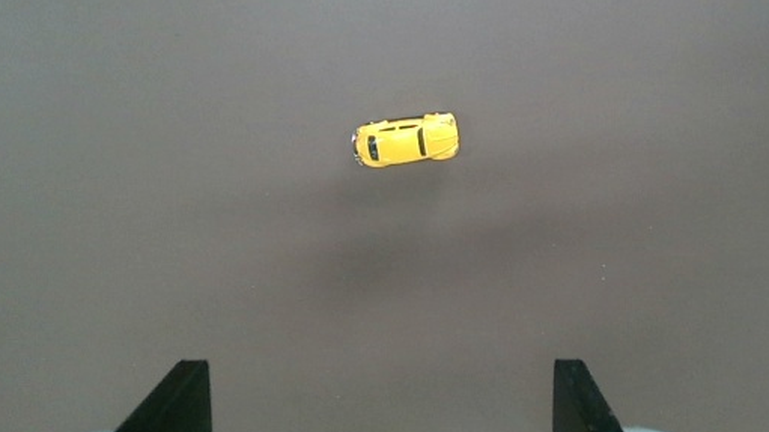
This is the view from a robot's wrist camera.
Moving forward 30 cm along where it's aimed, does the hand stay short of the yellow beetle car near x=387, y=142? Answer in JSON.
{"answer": true}

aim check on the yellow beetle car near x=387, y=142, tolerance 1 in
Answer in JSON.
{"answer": false}

